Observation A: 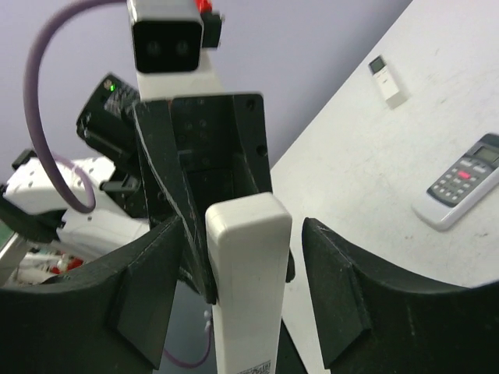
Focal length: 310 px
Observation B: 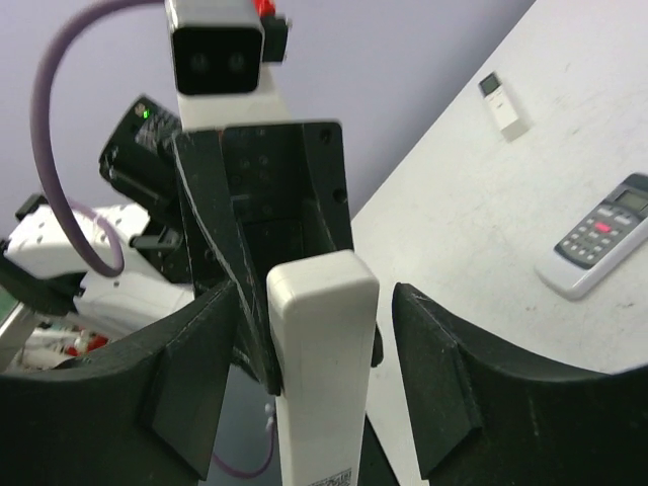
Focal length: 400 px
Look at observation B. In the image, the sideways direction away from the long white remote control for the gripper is left.
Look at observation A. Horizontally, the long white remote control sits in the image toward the right.
